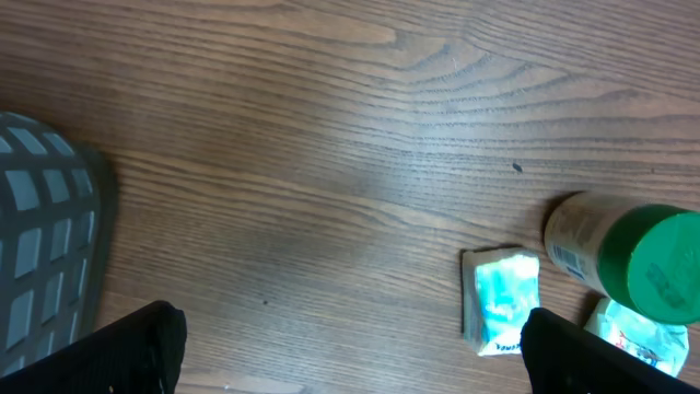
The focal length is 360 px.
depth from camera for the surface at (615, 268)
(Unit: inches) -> That's 8 inches.
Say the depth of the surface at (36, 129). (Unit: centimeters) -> It's 20 centimeters away.
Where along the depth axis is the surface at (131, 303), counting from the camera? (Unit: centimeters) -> It's about 28 centimeters away.
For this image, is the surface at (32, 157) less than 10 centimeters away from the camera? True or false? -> false
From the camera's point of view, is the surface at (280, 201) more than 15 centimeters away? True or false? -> true
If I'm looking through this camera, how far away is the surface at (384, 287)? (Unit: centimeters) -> It's about 28 centimeters away.
